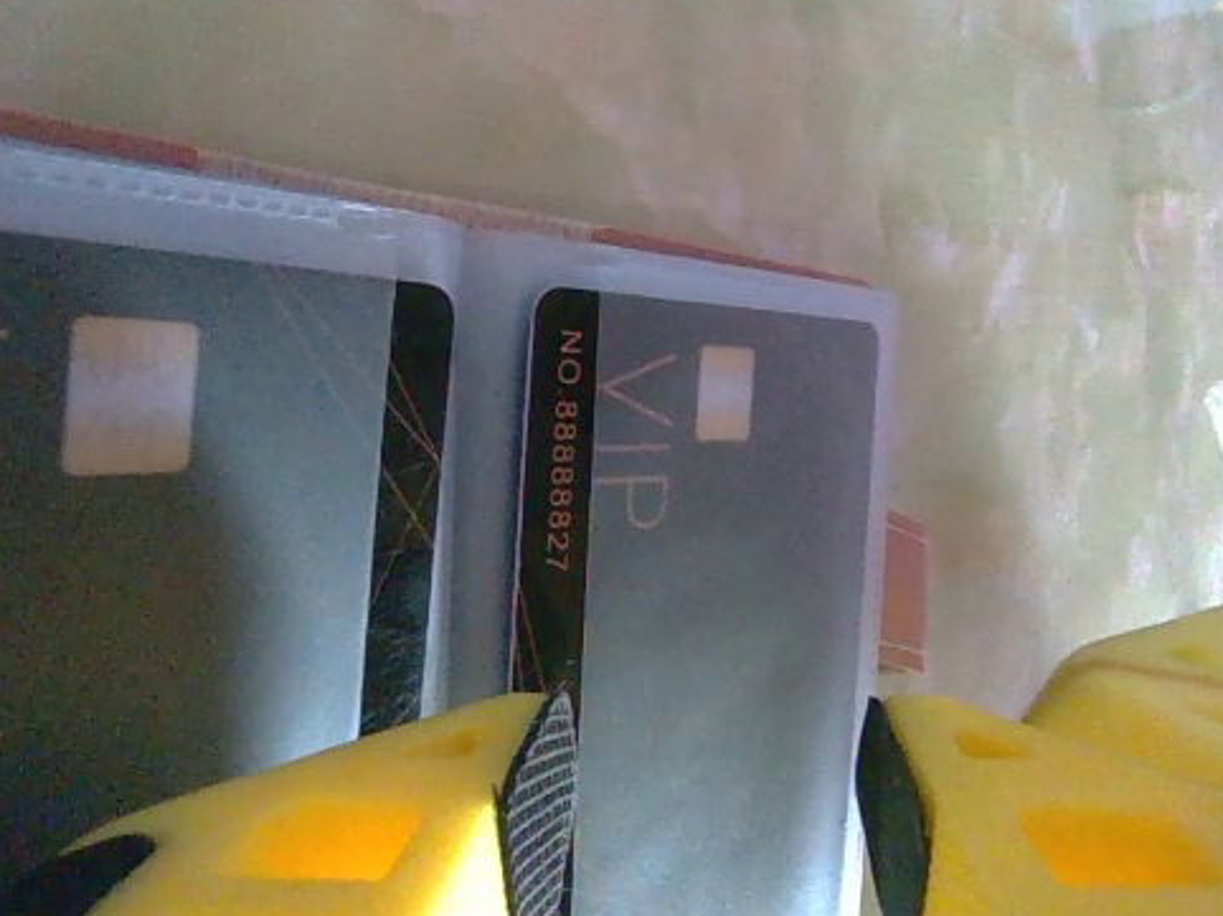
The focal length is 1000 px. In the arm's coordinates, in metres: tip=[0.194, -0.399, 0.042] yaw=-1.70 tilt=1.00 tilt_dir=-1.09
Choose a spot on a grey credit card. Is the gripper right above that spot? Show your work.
Grey credit card: at (696, 508)
Going straight down, the gripper lands at: (620, 656)
Offset right in the picture ≈ 0.010 m
Offset up in the picture ≈ 0.014 m
Picture right, in the arm's axes = (cos(yaw), sin(yaw)) = (cos(-1.70), sin(-1.70)) = (-0.129, -0.992)
Picture up, in the arm's axes = (-sin(yaw), cos(yaw)) = (0.992, -0.129)
Move = offset right * picture right + offset up * picture up = 0.010 * (-0.129, -0.992) + 0.014 * (0.992, -0.129) = (0.013, -0.012) m
New position = tip + move = (0.194, -0.399) + (0.013, -0.012) = (0.207, -0.411) m
Distance to move = sqrt(0.013^2 + (-0.012)^2) = 0.018 m
Lined up (within 0.02 m)? 0.018 < 0.02, so yes
